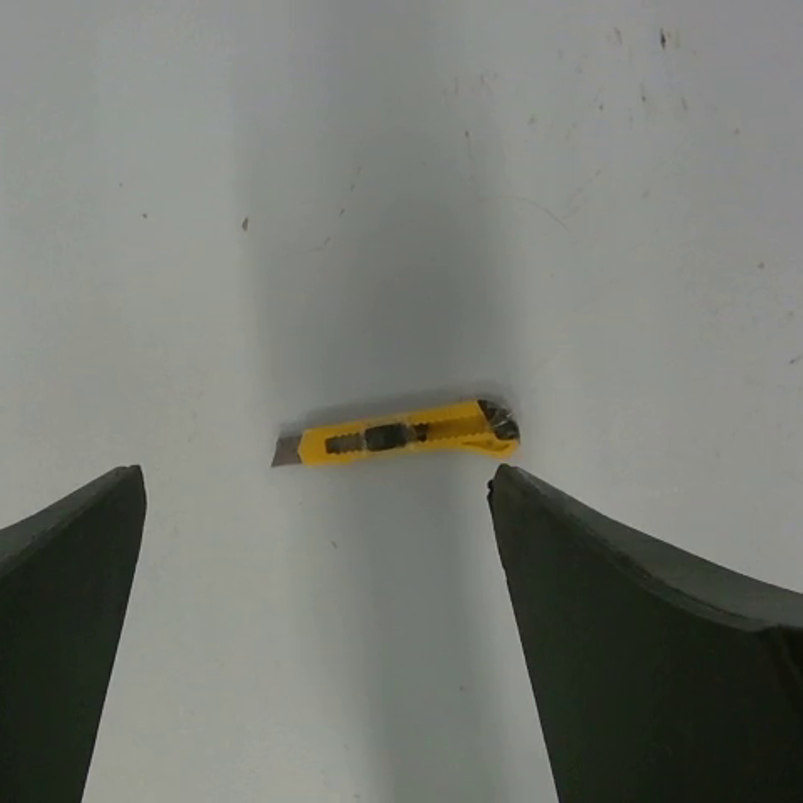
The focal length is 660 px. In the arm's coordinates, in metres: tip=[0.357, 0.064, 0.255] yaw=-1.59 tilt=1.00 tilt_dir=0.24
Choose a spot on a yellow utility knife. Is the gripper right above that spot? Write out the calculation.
Yellow utility knife: pixel (475, 425)
Going straight down, the gripper lands at: (478, 458)
Error right in the picture ≈ 0.001 m
Error up in the picture ≈ 0.018 m
Picture right, in the arm's axes = (cos(yaw), sin(yaw)) = (cos(-1.59), sin(-1.59)) = (-0.019, -1.000)
Picture up, in the arm's axes = (-sin(yaw), cos(yaw)) = (1.000, -0.019)
Move = error right * picture right + error up * picture up = 0.001 * (-0.019, -1.000) + 0.018 * (1.000, -0.019) = (0.018, -0.001) m
Target = tip + move = (0.357, 0.064) + (0.018, -0.001) = (0.375, 0.063) m
Distance to move = sqrt(0.018^2 + (-0.001)^2) = 0.018 m
Lined up (within 0.02 m)? 0.018 < 0.02, so yes
